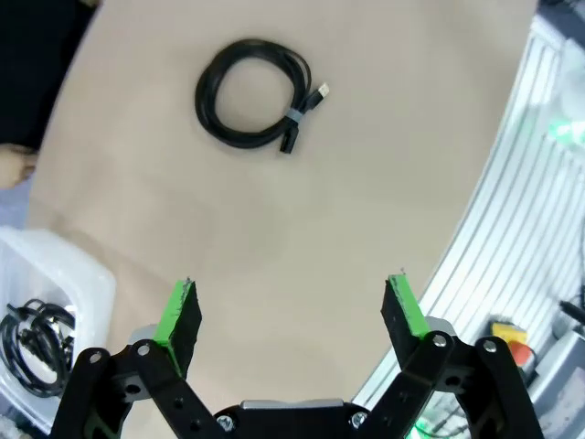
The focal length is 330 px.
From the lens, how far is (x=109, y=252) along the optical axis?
0.42 meters

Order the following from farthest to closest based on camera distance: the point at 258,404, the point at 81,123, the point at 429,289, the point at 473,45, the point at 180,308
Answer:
the point at 429,289 → the point at 81,123 → the point at 473,45 → the point at 180,308 → the point at 258,404

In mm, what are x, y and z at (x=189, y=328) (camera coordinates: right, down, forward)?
(-41, 42, 124)

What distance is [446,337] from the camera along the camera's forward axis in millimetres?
97

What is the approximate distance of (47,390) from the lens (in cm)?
38.3

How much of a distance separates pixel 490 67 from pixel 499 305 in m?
0.44

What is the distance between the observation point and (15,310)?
14.35 inches

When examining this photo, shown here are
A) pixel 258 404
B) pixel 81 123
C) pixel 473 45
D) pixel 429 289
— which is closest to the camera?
pixel 258 404

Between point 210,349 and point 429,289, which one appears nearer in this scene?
point 210,349

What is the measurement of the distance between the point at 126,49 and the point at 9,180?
1.196 ft

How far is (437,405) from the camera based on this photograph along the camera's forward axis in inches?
22.95

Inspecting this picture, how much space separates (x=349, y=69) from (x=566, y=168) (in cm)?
49.5

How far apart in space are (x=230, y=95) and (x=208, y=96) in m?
0.03

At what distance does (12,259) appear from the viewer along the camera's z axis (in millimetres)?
379

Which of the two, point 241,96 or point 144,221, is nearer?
point 241,96

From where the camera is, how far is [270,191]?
395 mm

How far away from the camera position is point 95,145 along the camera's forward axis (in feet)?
1.32

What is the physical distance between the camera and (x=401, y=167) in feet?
1.24

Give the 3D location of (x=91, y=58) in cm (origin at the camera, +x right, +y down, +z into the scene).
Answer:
(-29.6, -24.4, 38.2)

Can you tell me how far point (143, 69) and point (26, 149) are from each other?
33.9cm

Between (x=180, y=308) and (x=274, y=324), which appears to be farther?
(x=274, y=324)

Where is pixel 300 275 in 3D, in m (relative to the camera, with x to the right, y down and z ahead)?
(0.010, 0.063, 0.408)

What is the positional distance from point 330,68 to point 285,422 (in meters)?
0.38
